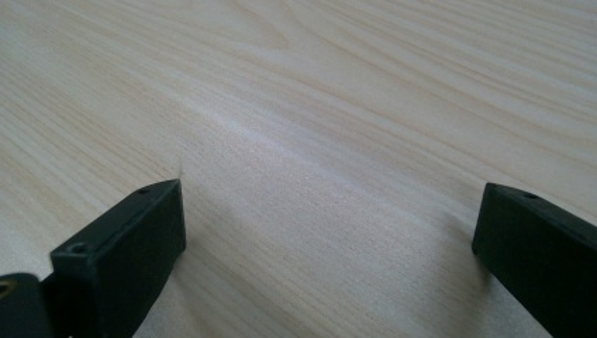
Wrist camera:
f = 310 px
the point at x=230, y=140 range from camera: 11.6 centimeters
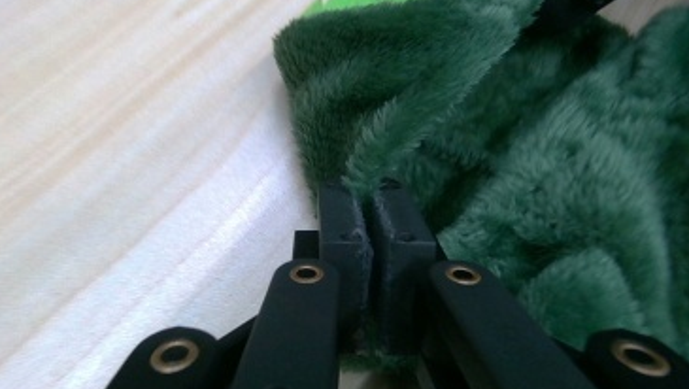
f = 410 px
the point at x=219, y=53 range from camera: 15.0 centimeters
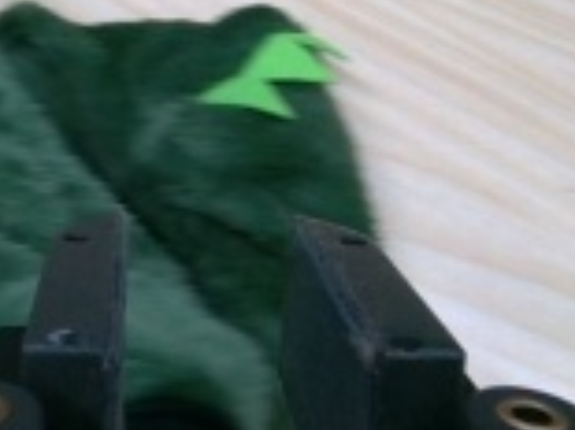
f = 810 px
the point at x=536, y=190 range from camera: 23.3 centimeters
